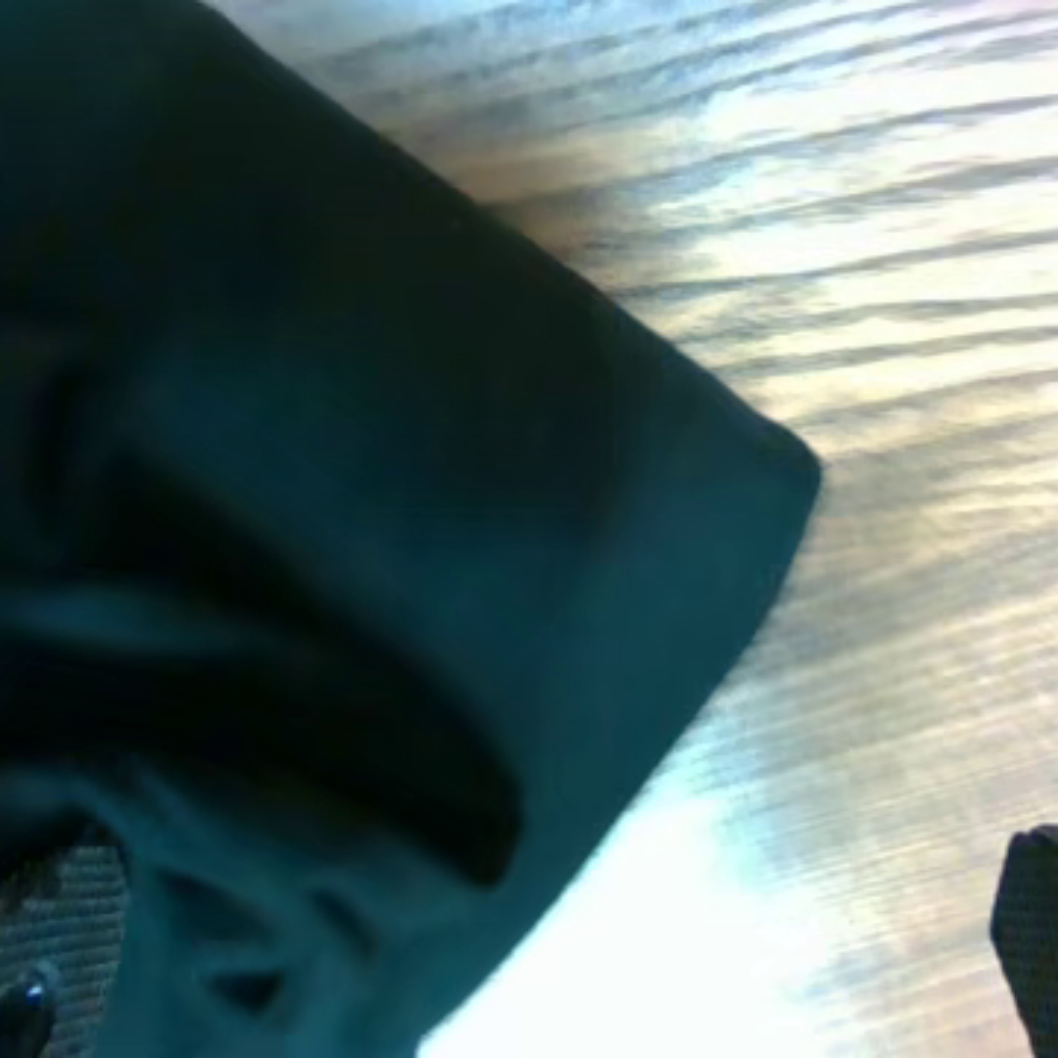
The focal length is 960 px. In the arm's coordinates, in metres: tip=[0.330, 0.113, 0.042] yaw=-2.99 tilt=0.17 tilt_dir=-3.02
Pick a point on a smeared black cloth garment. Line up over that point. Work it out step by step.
Smeared black cloth garment: at (204, 524)
Where the gripper would land: (501, 621)
Gap right in the image ≈ -0.039 m
Gap up in the image ≈ 0.018 m
Image right, in the arm's axes = (cos(yaw), sin(yaw)) = (cos(-2.99), sin(-2.99)) = (-0.989, -0.151)
Image up, in the arm's axes = (-sin(yaw), cos(yaw)) = (0.151, -0.989)
Move = gap right × image right + gap up × image up = -0.039 × (-0.989, -0.151) + 0.018 × (0.151, -0.989) = (0.041, -0.012) m
New position = tip + move = (0.330, 0.113) + (0.041, -0.012) = (0.371, 0.101) m
Distance to move = √(0.041² + (-0.012)²) = 0.043 m
Lined up to begin with (within 0.02 m)? 0.043 ≥ 0.02, so no
